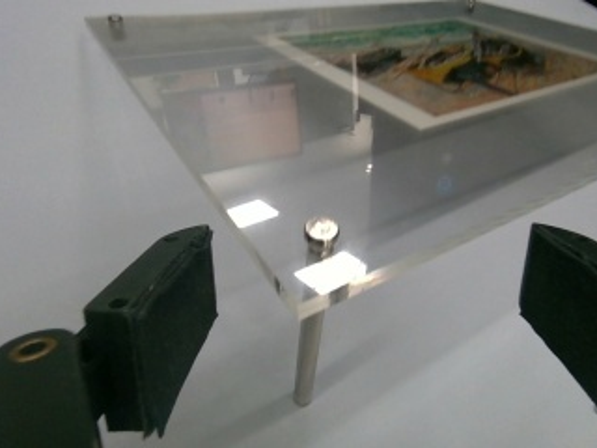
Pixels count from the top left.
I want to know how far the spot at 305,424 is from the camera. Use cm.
Roughly 13 centimeters.
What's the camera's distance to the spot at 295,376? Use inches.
The camera is 5 inches from the spot at 295,376.
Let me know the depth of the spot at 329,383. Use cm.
The spot at 329,383 sits about 13 centimeters away.
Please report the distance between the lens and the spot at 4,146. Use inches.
About 7 inches.
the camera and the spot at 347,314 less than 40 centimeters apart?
yes
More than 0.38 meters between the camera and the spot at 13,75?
no
